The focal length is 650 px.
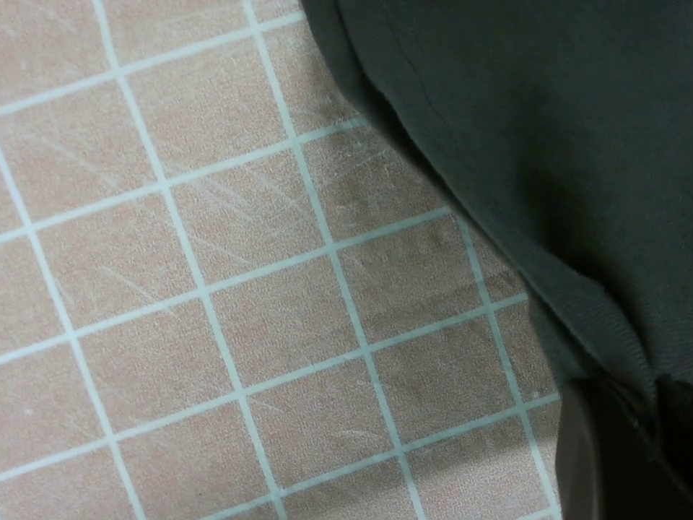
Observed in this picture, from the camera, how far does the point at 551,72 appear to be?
232 mm

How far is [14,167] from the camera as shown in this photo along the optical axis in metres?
0.233

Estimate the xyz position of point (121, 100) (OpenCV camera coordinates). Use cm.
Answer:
(-7.7, -5.5, 23.1)

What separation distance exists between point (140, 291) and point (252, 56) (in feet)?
0.302

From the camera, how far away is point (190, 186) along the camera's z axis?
9.23 inches

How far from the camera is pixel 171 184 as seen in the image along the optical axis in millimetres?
234

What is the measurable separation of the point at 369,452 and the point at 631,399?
15.1cm

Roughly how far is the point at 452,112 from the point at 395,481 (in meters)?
0.138

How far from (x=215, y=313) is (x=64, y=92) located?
91mm

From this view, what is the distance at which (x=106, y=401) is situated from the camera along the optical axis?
0.787 ft

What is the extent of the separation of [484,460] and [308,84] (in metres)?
0.153

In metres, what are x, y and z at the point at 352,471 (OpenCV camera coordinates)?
(0.002, 0.079, 0.243)

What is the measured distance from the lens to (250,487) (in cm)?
24.3

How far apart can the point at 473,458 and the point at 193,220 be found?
136mm

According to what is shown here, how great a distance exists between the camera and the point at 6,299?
0.775 feet

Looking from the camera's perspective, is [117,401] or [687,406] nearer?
[687,406]

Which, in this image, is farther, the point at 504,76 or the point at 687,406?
the point at 504,76

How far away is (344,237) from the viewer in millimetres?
237

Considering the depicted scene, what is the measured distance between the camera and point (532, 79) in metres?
0.233

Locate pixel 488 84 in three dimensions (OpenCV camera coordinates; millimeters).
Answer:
(51, -63, 234)

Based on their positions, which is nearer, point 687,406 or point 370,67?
point 687,406
